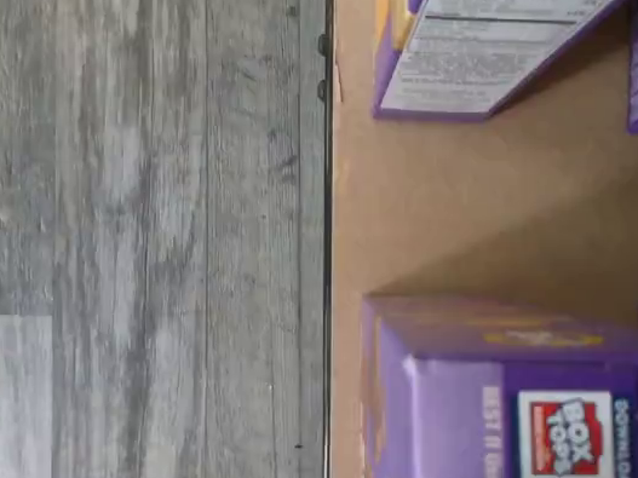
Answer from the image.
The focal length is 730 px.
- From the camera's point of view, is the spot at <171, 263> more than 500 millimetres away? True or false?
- False
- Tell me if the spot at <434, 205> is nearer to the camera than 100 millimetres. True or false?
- False
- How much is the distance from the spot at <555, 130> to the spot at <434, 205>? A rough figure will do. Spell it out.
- Fifty-eight millimetres
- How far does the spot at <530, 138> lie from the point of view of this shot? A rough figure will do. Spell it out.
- Three hundred one millimetres
